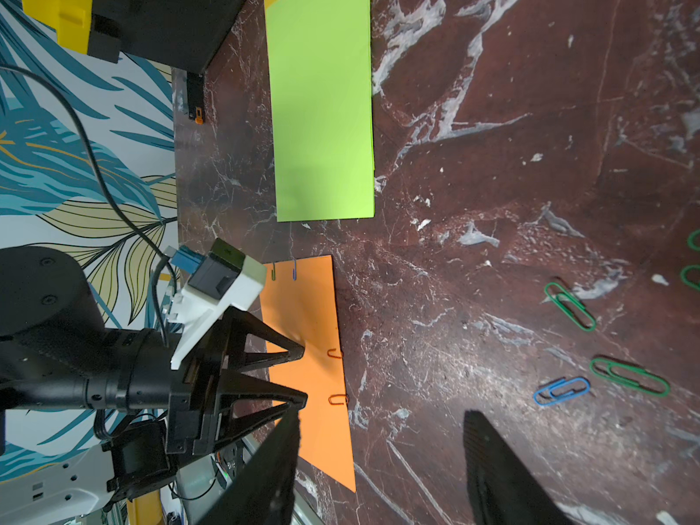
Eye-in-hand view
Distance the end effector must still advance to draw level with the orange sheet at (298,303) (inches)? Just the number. 8.1
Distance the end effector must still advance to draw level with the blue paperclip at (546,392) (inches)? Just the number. 2.1
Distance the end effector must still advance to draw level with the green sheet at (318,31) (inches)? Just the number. 10.2
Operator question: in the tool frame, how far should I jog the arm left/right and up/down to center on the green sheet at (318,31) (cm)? 5.7 to the left, 14.0 up
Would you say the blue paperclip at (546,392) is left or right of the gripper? right
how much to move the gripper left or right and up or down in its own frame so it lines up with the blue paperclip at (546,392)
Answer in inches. 3.6 to the right, 1.8 down
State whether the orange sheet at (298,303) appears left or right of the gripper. left
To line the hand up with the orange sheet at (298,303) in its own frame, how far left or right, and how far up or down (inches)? 3.6 to the left, 3.8 down
